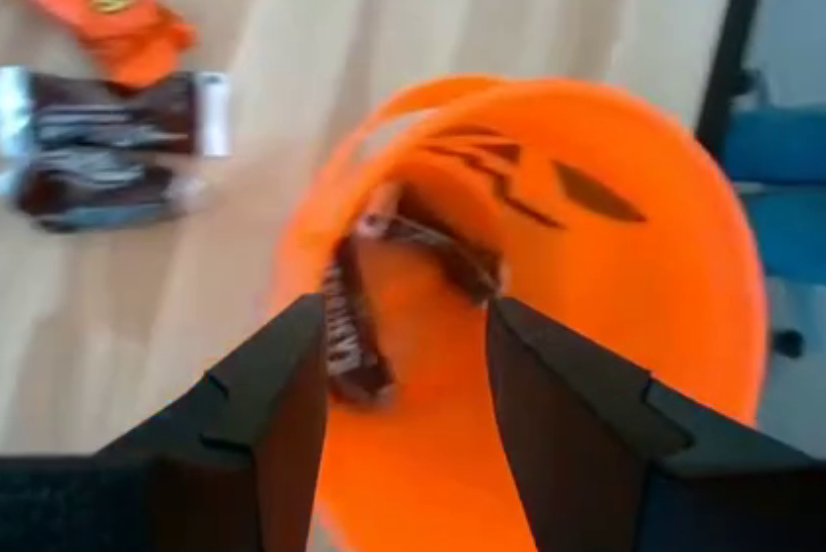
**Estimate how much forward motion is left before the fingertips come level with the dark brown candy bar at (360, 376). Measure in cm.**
About 13 cm

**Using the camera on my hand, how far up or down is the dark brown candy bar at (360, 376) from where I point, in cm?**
10 cm down

